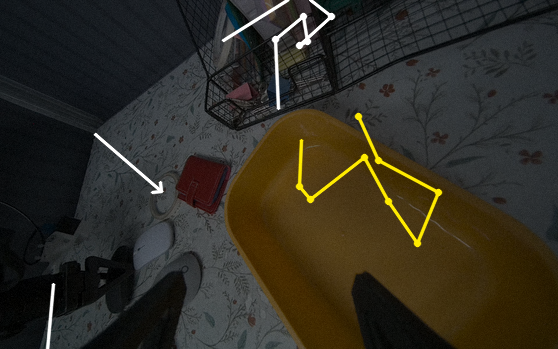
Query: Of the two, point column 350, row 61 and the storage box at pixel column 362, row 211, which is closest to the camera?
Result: The storage box at pixel column 362, row 211
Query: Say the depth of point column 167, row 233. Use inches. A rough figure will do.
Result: 14 in
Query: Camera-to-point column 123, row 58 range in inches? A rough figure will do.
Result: 21 in
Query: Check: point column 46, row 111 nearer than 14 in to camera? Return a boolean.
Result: False
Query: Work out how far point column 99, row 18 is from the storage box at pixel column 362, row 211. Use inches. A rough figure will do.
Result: 26 in
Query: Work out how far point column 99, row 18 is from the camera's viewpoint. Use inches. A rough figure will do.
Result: 18 in
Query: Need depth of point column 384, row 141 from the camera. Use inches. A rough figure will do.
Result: 9 in
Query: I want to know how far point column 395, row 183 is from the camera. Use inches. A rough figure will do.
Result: 8 in
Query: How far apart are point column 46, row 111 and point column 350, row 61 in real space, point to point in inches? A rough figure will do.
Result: 37 in
